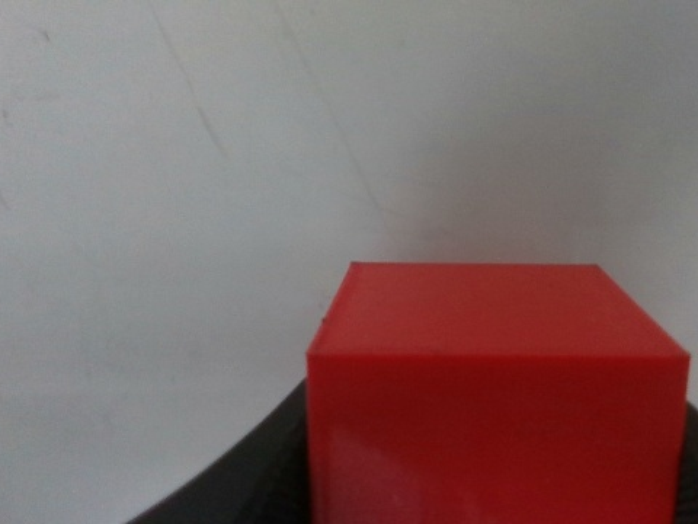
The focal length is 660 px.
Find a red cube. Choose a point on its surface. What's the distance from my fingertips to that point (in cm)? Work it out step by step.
Where the fingertips would meet: pixel (473, 442), depth ~ 11.9 cm
Red cube: pixel (495, 393), depth ~ 8.1 cm
Ahead = object depth - fingertip depth = 8.1 - 11.9 = -3.8 cm
Right of the fingertips ~ 0.0 cm
Down from the fingertips ~ -1.6 cm
Total distance = sqrt(ahead**2 + right**2 + down**2) = sqrt((-3.8)**2 + 0.0**2 + (-1.6)**2) = 4.1 cm
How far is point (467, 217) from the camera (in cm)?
14.3
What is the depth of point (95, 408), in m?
0.152
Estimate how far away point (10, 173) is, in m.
0.140
